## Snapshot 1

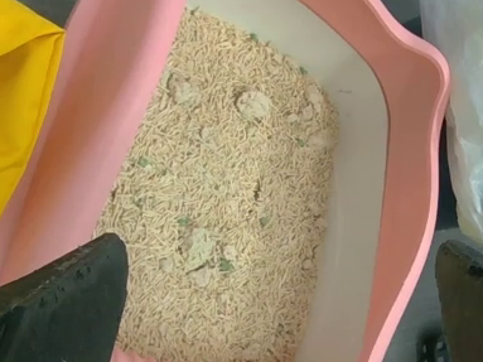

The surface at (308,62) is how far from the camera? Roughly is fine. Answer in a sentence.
The surface at (308,62) is at a depth of 0.49 m.
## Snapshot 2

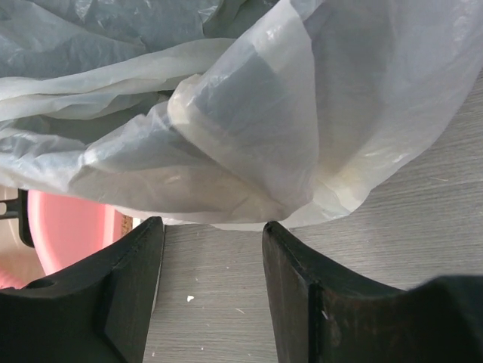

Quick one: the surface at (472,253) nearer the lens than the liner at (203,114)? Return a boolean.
false
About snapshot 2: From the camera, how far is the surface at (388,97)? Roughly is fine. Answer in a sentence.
The distance from the camera to the surface at (388,97) comes out to 0.10 m.
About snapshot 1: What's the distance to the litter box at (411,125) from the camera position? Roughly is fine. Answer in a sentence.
The scene depth at the litter box at (411,125) is 0.43 m.
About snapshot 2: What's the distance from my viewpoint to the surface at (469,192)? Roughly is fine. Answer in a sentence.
The surface at (469,192) is at a depth of 0.28 m.
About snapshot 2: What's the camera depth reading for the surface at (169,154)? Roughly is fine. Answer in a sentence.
In camera coordinates, the surface at (169,154) has a depth of 0.09 m.
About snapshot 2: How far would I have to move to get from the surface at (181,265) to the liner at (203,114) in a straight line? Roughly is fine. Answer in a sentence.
Between the surface at (181,265) and the liner at (203,114), the distance is 0.34 m.
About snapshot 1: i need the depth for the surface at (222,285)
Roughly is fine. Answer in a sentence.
From the lens, the surface at (222,285) is about 0.42 m away.
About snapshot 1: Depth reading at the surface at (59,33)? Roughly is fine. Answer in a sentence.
The range from the camera to the surface at (59,33) is 0.24 m.
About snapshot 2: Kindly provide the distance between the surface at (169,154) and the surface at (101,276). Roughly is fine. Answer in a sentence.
distance from the surface at (169,154) to the surface at (101,276) is roughly 0.04 m
